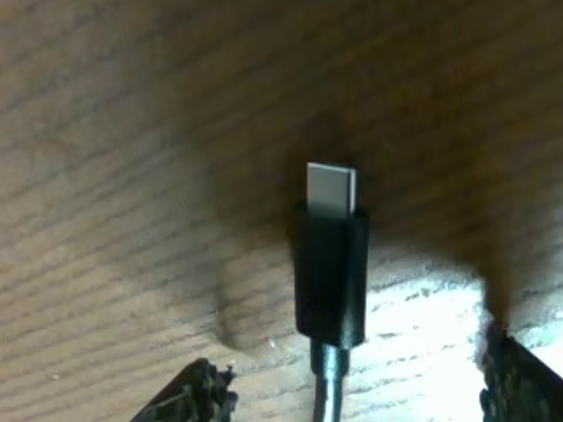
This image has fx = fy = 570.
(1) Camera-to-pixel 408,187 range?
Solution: 0.084 meters.
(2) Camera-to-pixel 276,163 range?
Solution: 0.088 meters.
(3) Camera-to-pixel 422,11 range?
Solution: 0.073 meters.
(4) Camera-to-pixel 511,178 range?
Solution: 0.080 meters.
